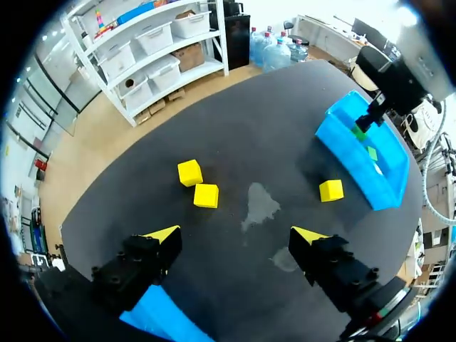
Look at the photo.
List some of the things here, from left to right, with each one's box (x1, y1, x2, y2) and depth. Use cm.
- white storage bin: [119, 77, 153, 112]; 97.3 cm
- white storage bin: [145, 55, 181, 91]; 96.8 cm
- cardboard box: [172, 43, 204, 73]; 109.7 cm
- yellow cube: [177, 160, 203, 187]; 22.0 cm
- yellow cube: [194, 184, 219, 208]; 20.8 cm
- large plastic water bottle: [263, 38, 291, 73]; 108.2 cm
- yellow cube: [319, 180, 344, 202]; 20.2 cm

